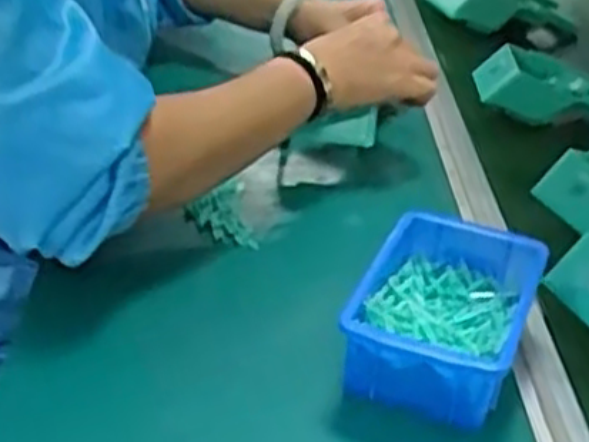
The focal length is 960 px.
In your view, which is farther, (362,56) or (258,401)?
(362,56)

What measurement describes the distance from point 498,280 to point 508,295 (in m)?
0.012

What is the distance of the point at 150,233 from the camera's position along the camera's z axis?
695 mm

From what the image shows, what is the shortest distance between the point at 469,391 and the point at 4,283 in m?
0.360

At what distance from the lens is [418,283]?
0.609 metres

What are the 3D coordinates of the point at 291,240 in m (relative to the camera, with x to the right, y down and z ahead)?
(-0.002, 0.014, 0.708)

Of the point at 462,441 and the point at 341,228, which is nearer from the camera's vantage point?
the point at 462,441

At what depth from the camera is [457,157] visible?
81.7 centimetres

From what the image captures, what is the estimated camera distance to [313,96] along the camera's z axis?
28.19 inches

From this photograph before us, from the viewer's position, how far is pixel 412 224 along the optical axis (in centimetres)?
62.5

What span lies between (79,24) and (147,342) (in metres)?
0.205

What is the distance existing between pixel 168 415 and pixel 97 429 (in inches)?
1.59

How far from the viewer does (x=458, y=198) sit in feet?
2.677

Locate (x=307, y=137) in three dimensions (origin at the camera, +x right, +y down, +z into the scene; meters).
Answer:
(0.011, -0.069, 0.796)

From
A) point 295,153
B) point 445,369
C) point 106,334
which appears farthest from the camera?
point 295,153

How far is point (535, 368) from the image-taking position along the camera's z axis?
57.6 centimetres

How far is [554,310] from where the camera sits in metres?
0.659

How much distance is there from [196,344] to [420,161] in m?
0.307

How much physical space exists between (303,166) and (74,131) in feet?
0.897

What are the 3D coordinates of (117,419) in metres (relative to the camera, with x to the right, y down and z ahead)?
(-0.100, 0.113, 0.549)

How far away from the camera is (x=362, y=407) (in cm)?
54.8

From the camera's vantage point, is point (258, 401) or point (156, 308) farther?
point (156, 308)

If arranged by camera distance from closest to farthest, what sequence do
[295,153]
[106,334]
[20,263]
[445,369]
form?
[445,369] → [106,334] → [20,263] → [295,153]
